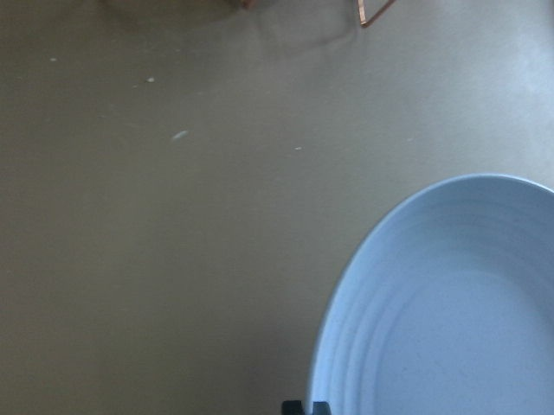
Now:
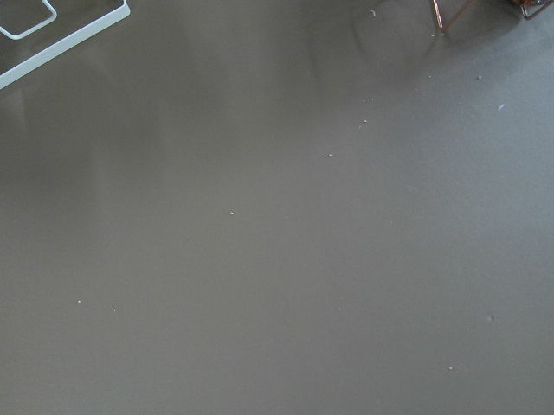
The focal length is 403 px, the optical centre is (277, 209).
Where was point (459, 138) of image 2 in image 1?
[89, 176]
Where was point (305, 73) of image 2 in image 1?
out of view
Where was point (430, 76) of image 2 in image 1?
[55, 58]
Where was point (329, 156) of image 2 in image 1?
out of view
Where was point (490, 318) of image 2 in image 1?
out of view
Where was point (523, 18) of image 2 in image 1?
[241, 6]
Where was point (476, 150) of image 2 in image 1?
[120, 202]
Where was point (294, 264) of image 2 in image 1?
out of view
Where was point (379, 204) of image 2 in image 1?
out of view
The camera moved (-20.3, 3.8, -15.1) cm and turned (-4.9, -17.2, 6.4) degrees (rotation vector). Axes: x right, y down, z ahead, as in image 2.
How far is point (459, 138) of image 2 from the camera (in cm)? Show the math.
Same point in image 1: (89, 176)
Lens distortion: small
Without the rotation = (89, 176) rotated by (4.9, 17.2, -6.4) degrees = (217, 158)
Parallax in x = 217 - 459 = -242 px
Pixels from centre = 217 - 277 = -60 px
Depth = (focal length * move right - pixels from centre * move ahead) / parallax = (403 * (-20.3) - (-60) * (-15.1)) / (-242) = (-8180.9 - 906) / (-242) = -9086.9 / (-242) = 37.5 cm
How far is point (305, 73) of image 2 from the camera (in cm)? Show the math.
Same point in image 1: out of view, so can't triangulate
Estimated depth: about 37.0 cm
